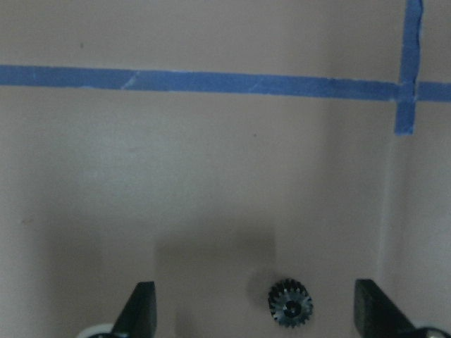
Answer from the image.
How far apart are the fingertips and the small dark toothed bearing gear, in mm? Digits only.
22
